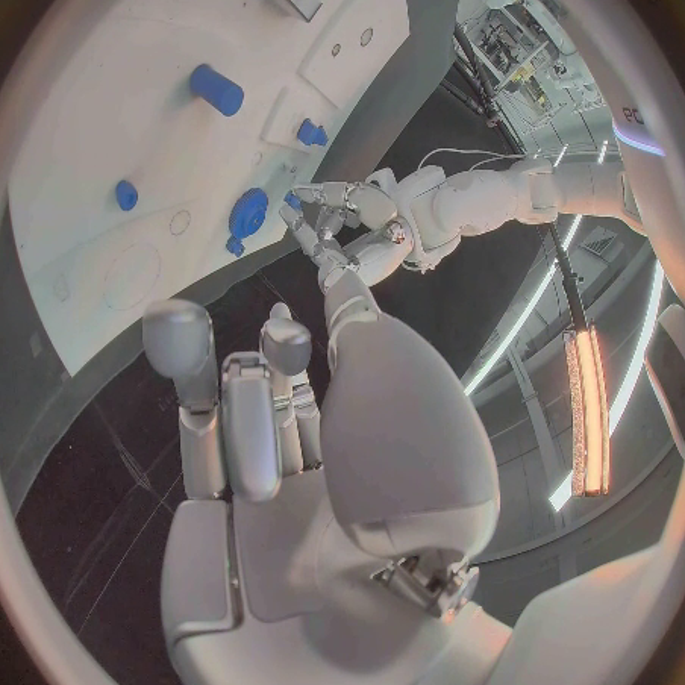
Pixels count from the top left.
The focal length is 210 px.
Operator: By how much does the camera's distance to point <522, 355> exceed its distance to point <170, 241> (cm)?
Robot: Approx. 197.0 cm
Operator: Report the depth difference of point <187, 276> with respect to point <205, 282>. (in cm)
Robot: Approx. -4.9 cm
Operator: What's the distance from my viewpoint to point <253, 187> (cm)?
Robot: Approx. 21.6 cm
